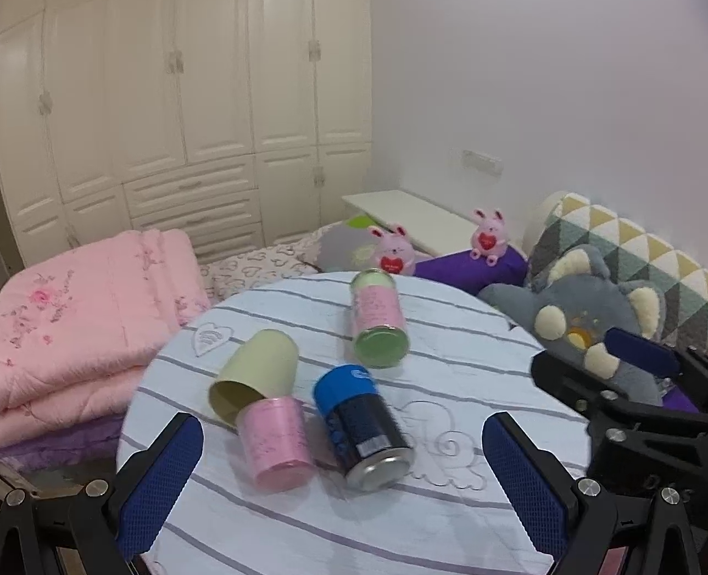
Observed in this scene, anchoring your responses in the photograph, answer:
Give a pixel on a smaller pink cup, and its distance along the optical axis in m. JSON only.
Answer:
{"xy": [277, 446], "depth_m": 0.251}

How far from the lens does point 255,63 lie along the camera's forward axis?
5.119ft

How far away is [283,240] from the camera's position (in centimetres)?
218.2

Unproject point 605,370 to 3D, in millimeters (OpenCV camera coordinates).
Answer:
(613, 184, 636)

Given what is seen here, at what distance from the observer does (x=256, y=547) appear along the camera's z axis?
0.210 metres

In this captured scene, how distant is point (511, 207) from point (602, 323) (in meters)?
0.767

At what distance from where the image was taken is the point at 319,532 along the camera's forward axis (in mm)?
227

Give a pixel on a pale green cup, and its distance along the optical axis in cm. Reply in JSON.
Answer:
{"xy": [255, 375], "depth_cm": 30.1}

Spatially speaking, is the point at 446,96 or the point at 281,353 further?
the point at 446,96

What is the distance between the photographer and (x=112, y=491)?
0.056 meters

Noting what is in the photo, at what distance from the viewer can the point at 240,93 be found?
1614mm

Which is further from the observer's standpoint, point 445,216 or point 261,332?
point 445,216

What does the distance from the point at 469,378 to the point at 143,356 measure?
2.406 feet

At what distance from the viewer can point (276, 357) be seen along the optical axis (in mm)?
339

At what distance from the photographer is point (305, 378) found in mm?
389

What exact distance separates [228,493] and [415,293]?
0.407m

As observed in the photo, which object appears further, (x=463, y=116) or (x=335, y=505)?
(x=463, y=116)

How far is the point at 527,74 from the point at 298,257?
1319 mm

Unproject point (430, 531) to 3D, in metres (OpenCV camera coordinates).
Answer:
(0.068, 0.205, 0.228)
